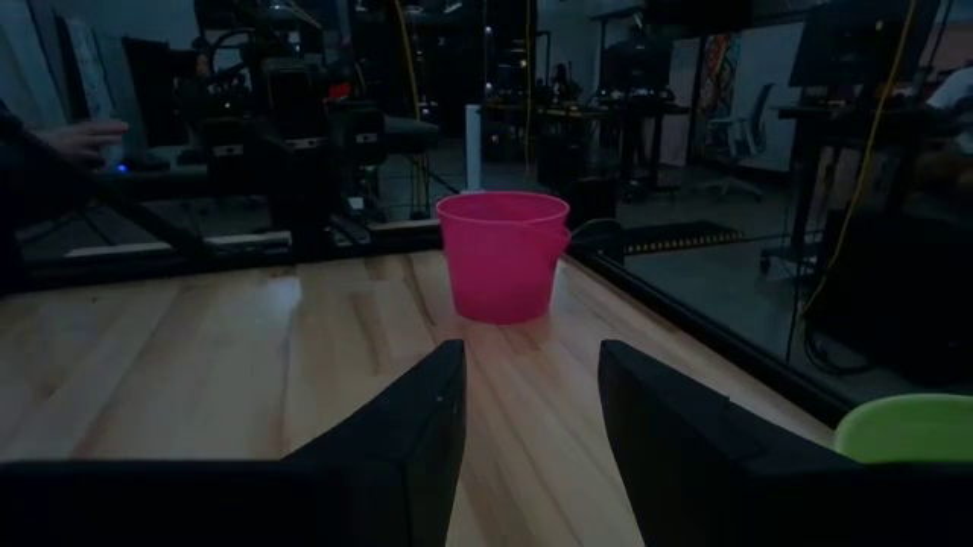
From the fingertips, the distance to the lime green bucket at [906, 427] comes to 19 centimetres.
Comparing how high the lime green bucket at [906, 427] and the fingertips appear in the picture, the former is lower.
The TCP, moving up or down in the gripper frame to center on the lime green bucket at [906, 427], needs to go 7 centimetres down.
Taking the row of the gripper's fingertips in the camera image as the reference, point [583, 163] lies above it.
